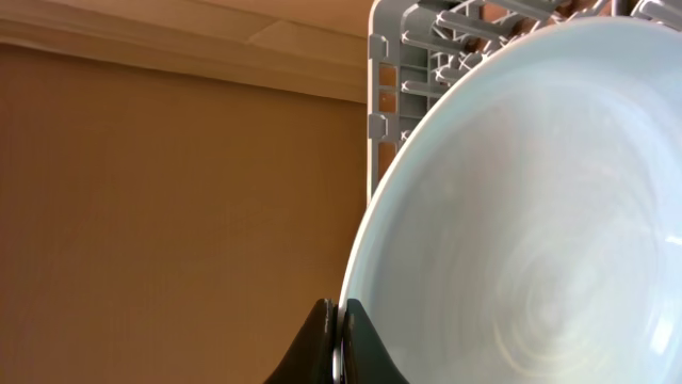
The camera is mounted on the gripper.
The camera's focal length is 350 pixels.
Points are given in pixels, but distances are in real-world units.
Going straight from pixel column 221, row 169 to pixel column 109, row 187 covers 14 centimetres.
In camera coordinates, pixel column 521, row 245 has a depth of 13 centimetres.
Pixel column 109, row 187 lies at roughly 43 centimetres from the camera.
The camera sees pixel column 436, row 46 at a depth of 36 centimetres.
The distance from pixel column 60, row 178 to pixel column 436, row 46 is 46 centimetres.
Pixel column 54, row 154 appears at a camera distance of 41 centimetres.
